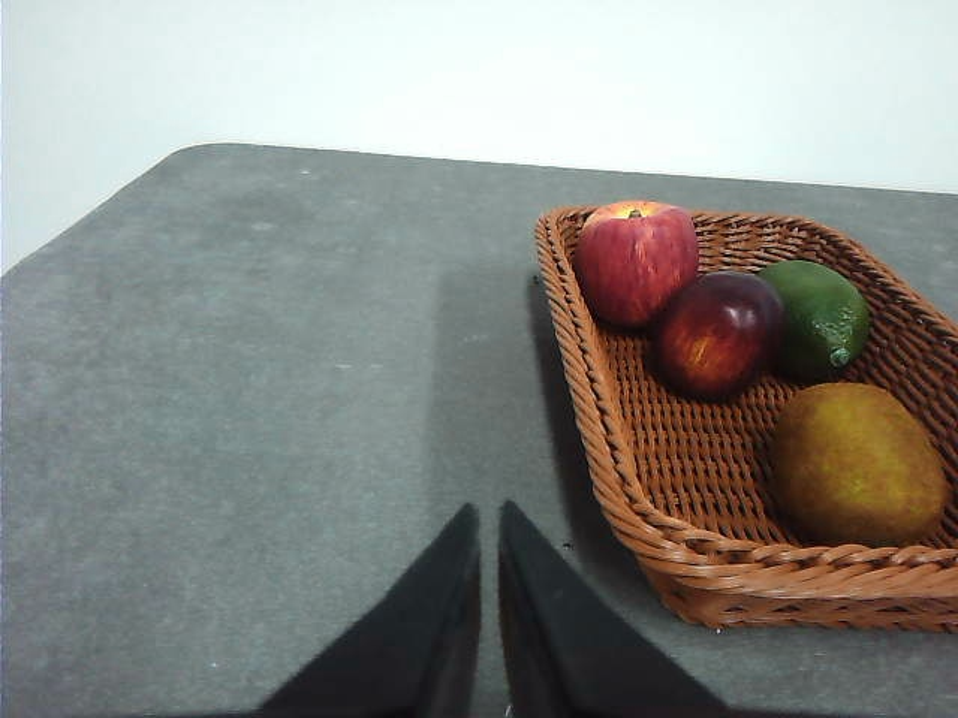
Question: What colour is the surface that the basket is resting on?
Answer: Grey

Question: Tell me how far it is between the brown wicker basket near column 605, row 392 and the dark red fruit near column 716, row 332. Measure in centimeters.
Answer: 9.5 cm

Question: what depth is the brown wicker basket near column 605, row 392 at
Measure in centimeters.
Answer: 25.5 cm

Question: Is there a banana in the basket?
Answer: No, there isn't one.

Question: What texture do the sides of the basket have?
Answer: The sides have a woven wicker texture.

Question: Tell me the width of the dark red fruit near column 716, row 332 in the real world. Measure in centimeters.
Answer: 6.8 cm

